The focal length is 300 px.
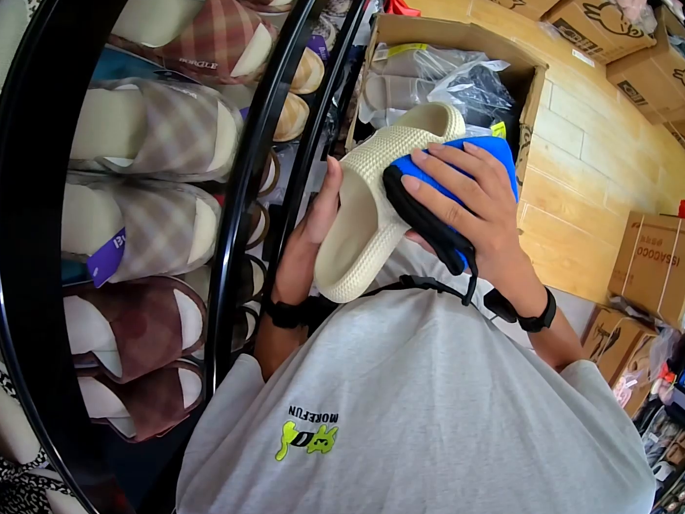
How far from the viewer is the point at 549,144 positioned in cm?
133.6

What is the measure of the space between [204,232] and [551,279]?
179.5 centimetres

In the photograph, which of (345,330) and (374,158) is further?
(345,330)

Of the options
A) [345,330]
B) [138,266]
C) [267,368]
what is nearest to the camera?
[138,266]

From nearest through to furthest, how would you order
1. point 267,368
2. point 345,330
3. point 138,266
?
point 138,266 → point 345,330 → point 267,368

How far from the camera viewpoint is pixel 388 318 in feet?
1.09

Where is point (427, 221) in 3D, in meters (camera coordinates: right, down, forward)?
(0.069, -0.029, 0.239)

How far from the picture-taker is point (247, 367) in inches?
13.42

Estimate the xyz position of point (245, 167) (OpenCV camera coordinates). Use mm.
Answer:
(-105, -95, 299)

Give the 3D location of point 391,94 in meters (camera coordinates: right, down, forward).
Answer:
(0.116, -0.406, 0.665)

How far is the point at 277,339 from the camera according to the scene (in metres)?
0.40

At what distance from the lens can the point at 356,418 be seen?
21.9cm

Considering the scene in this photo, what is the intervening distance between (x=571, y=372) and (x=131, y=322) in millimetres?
540

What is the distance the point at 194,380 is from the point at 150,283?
0.16 m

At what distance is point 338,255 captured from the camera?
339mm

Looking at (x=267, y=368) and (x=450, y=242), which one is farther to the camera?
(x=267, y=368)

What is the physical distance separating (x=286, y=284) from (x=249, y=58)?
281mm

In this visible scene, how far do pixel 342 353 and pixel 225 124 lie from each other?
273mm

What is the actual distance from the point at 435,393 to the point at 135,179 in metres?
0.35

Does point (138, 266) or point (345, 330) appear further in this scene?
point (345, 330)

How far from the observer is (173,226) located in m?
0.25

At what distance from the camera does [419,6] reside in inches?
55.61

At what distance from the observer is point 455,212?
0.23 metres
